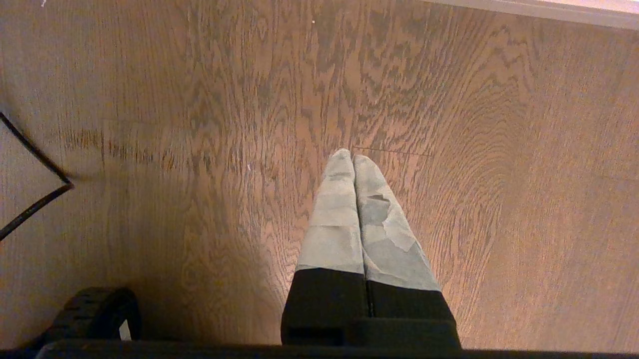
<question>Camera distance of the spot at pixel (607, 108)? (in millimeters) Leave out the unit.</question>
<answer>527</answer>
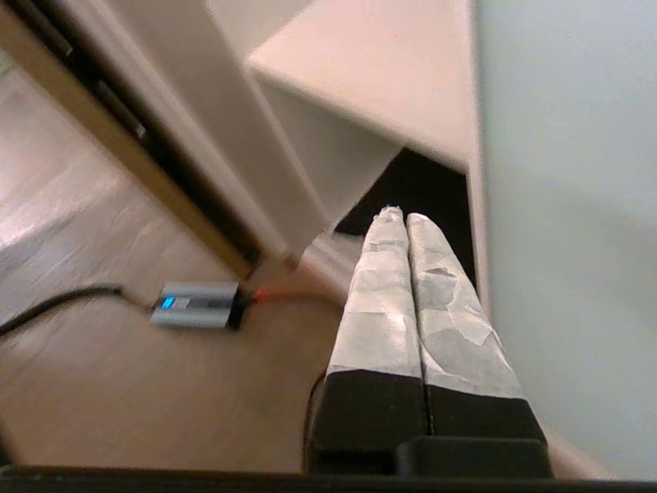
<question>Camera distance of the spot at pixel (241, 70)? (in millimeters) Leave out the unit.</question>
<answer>730</answer>
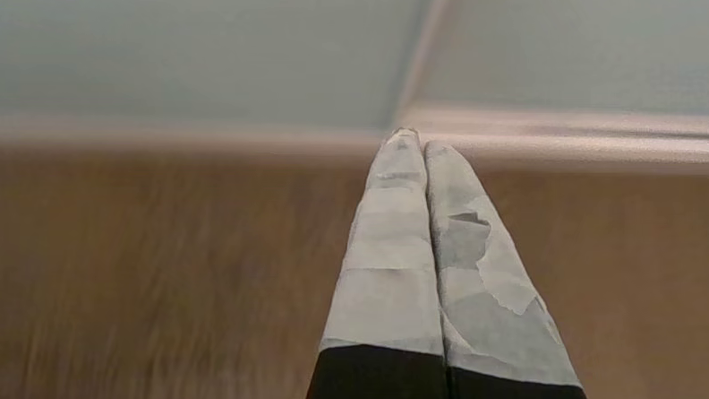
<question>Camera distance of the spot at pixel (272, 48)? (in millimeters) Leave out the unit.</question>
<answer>567</answer>
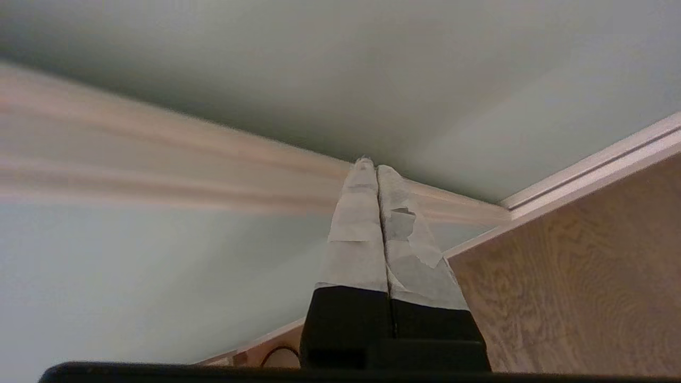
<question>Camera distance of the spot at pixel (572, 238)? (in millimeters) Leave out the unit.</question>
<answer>715</answer>
